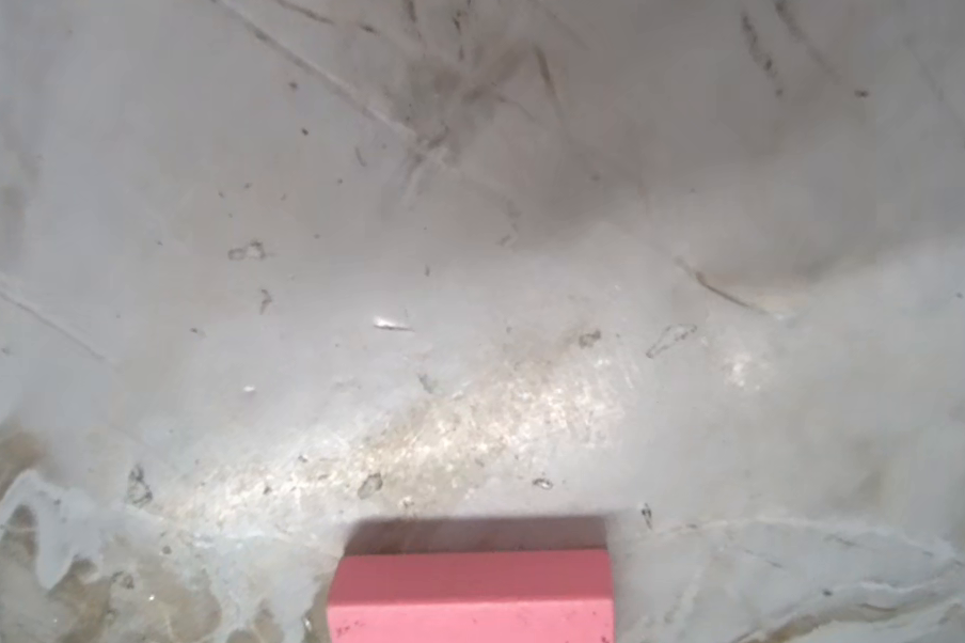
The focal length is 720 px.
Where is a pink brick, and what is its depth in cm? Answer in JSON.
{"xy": [460, 628], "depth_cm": 14.9}
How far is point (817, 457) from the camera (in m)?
0.151
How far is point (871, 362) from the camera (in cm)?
14.3
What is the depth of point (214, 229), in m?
0.137
